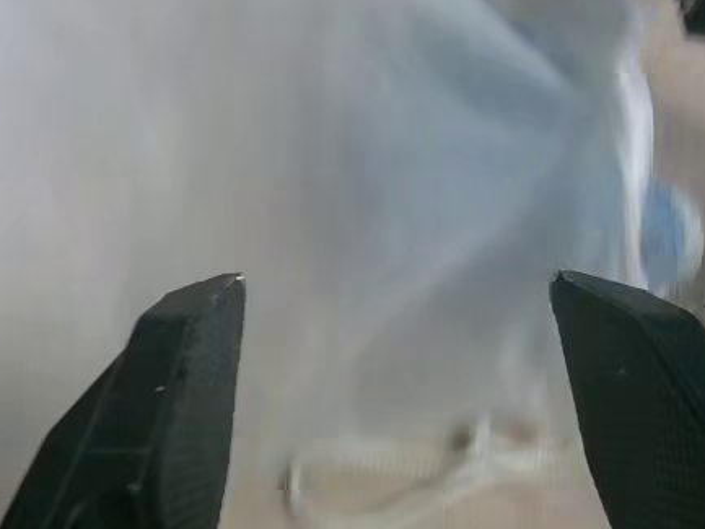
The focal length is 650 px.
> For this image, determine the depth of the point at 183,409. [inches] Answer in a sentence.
The point at 183,409 has a depth from the camera of 2.6 in.
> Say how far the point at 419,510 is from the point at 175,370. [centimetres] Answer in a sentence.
Measured point to point, the point at 419,510 and the point at 175,370 are 12.8 cm apart.
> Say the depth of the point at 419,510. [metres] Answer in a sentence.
The estimated depth of the point at 419,510 from the camera is 0.177 m.
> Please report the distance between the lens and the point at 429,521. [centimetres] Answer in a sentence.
From where the picture was taken, the point at 429,521 is about 17.5 cm away.
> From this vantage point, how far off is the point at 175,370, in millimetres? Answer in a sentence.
The camera sees the point at 175,370 at a depth of 68 mm.
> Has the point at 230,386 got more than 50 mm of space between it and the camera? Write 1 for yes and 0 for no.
1
